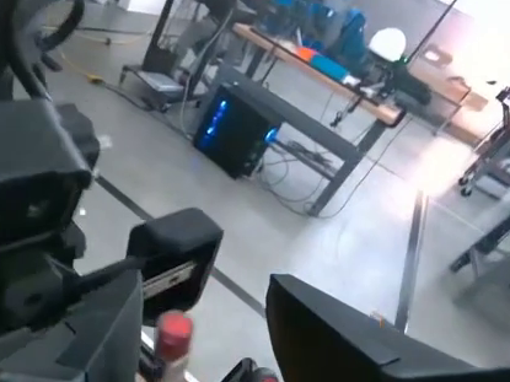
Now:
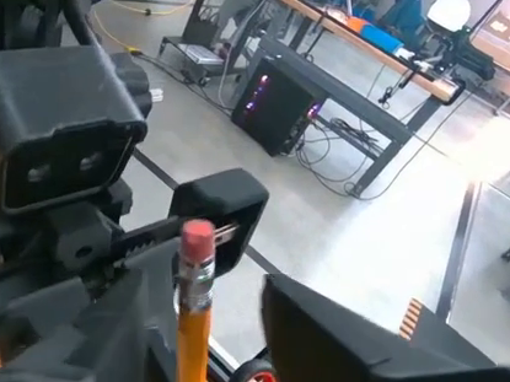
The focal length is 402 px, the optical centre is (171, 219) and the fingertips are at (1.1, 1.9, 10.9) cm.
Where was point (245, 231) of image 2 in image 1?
[202, 270]
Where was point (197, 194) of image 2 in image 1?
[152, 235]
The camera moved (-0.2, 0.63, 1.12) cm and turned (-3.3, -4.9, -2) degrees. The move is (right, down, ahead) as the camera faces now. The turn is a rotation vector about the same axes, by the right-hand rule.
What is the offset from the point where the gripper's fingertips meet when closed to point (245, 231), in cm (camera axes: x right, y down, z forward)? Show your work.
Same point in image 1: (202, 270)
Lens distortion: small, but the shift is too small to rely on once the turn is undone
Depth ≈ 20.6 cm
Right of the camera = (x - centre x) × depth / focal length = (245 - 171) × 20.6 / 402 = 3.8 cm
Down from the camera = (y - centre y) × depth / focal length = (231 - 219) × 20.6 / 402 = 0.6 cm
From the fingertips = (right, down, depth) - fingertips = (3.8, 0.6, 20.6) - (1.1, 1.9, 10.9) = (2.7, -1.3, 9.7) cm
If I closed now, would that point be between the fingertips? no
